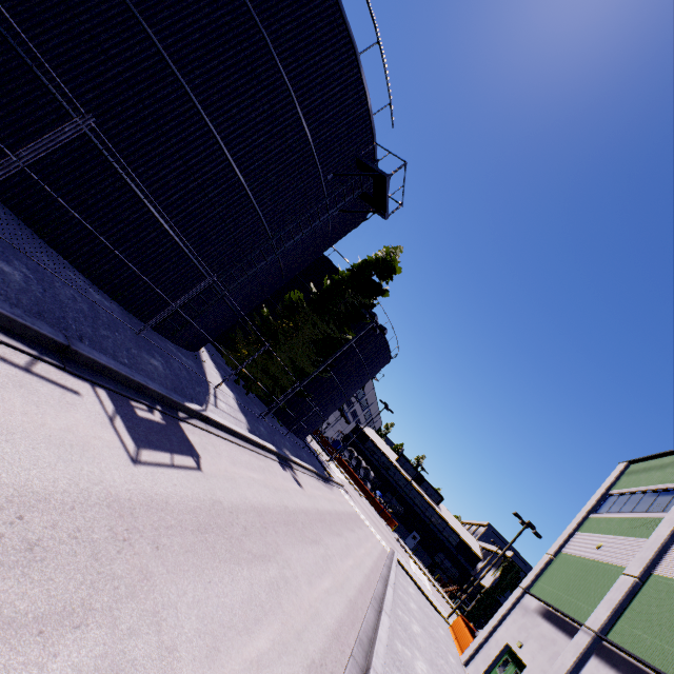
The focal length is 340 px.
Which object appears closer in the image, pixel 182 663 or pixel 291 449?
pixel 182 663

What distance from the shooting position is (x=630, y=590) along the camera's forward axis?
39.6 ft

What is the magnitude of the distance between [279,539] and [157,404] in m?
4.69

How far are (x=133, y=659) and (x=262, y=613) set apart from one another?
117 inches

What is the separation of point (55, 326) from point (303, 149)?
10.2 metres

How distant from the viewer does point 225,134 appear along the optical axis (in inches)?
438

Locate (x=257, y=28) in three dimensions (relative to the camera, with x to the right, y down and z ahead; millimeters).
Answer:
(-2501, -9690, 10602)

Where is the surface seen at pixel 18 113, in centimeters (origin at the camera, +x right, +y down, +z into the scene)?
(-832, -584, 880)

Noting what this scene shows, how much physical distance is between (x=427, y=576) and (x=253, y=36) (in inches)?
2131

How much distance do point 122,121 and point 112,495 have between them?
10302mm

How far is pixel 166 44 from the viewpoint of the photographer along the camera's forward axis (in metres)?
9.75

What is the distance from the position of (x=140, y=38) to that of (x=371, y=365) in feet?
89.9

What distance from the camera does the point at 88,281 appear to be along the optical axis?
35.1ft

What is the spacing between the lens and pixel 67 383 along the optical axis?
5.71 metres

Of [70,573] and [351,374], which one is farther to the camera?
[351,374]

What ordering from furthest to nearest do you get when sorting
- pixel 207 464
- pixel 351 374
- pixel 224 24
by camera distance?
pixel 351 374 > pixel 224 24 > pixel 207 464

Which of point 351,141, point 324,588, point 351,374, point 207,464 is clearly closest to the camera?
point 207,464

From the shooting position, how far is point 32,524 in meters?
3.35

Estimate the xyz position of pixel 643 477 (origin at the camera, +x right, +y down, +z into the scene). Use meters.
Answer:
(16.40, 7.51, 18.00)

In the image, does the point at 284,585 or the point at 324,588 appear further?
the point at 324,588

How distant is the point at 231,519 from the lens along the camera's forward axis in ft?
23.8

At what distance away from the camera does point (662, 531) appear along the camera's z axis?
13.0 metres

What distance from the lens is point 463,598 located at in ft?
86.8
